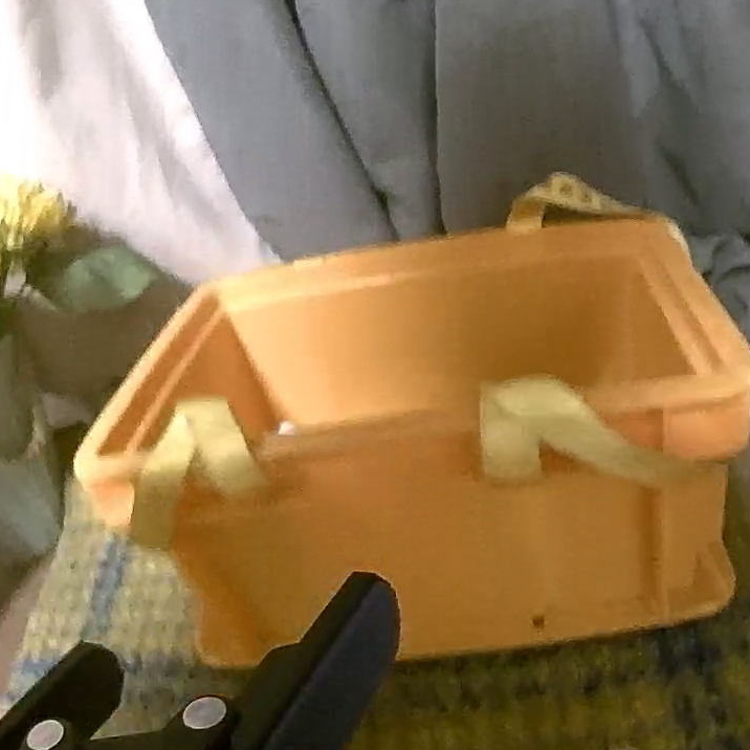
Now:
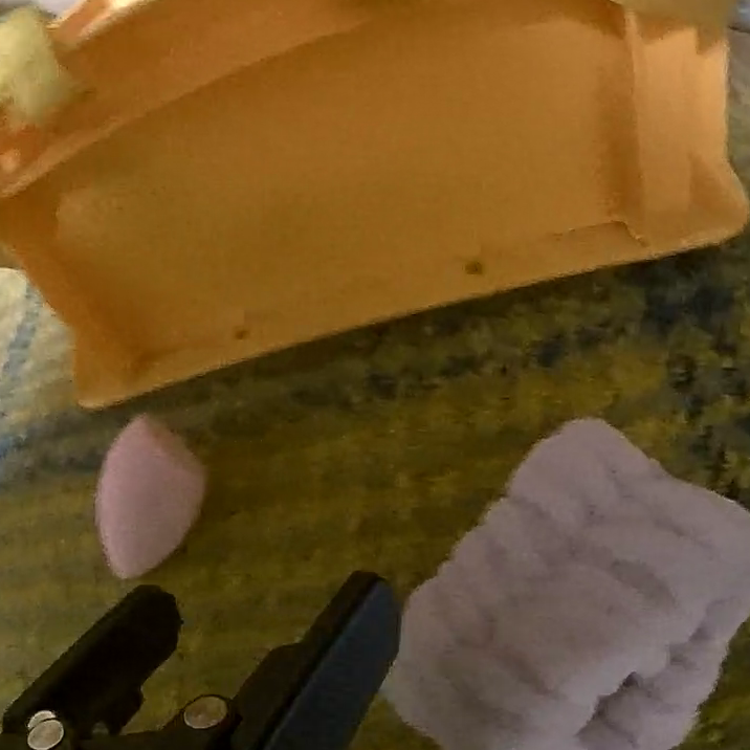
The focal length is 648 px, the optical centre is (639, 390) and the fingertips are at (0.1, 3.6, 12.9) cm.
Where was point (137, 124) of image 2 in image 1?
[303, 507]
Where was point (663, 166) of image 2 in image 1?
[676, 562]
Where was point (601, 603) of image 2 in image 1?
out of view
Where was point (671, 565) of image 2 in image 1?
out of view
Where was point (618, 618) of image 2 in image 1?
out of view
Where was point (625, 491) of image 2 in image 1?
out of view
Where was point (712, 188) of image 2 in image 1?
[710, 576]
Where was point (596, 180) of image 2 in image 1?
[628, 571]
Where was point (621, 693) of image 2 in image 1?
out of view
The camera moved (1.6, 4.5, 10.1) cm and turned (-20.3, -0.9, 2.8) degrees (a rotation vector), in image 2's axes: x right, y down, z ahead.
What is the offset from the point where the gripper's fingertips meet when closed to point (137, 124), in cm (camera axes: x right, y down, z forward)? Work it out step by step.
In image 1: (303, 507)
Lens distortion: too large to triangulate
Estimated depth ≈ 13.1 cm
Right of the camera ≈ -14.3 cm
Down from the camera ≈ -7.6 cm
Offset = (right, down, depth) − fingertips = (-14.3, -7.6, 13.1) − (0.1, 3.6, 12.9) = (-14.4, -11.2, 0.2) cm
Is that point where the fingertips would close? no
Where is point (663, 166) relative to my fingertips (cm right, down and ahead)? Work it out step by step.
In image 1: (676, 562)
Lens distortion: too large to triangulate
Estimated depth ≈ 20.1 cm
Right of the camera ≈ 0.8 cm
Down from the camera ≈ -7.3 cm
Offset = (right, down, depth) − fingertips = (0.8, -7.3, 20.1) − (0.1, 3.6, 12.9) = (0.7, -10.9, 7.2) cm
Is that point where the fingertips would close? no
